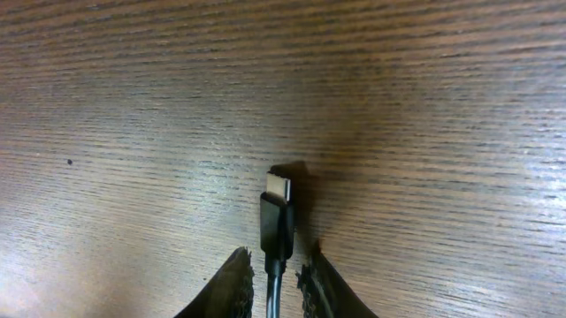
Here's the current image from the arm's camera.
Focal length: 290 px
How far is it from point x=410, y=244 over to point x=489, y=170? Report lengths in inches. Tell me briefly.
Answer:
1.2 inches or so.
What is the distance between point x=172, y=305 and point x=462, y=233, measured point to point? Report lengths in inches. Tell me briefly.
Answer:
Around 5.7 inches, point to point.
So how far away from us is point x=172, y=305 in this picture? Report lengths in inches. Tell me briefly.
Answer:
I'd say 6.1 inches.
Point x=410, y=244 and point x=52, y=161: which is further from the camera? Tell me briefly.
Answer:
Looks like point x=52, y=161.
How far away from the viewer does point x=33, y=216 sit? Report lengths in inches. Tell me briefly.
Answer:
Depth: 6.1 inches.
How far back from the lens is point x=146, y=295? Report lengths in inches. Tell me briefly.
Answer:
Close to 6.3 inches.
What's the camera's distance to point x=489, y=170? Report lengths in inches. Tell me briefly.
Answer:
I'd estimate 2.5 inches.
